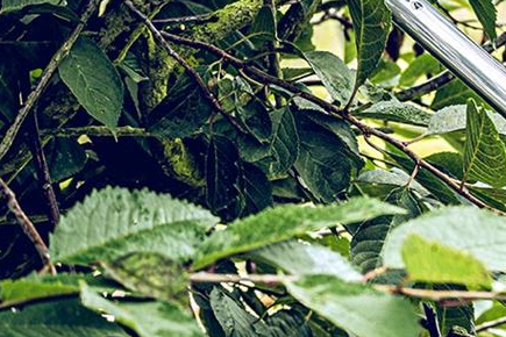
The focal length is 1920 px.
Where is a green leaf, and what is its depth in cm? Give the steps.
Pixel: (287, 227)
Opposite edges: (198, 250), (397, 206)
Apparent size = √((397 − 198)² + (250 − 206)²) = 204 px
Physical size ≈ 9.0 cm
Depth = focal length × physical size ÷ apparent size = 1920 × 9.0 ÷ 204 = 84.7 cm
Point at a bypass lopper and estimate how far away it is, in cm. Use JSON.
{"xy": [486, 74], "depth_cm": 119.7}
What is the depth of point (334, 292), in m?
0.849
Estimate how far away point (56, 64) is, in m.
1.098
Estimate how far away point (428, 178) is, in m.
1.205
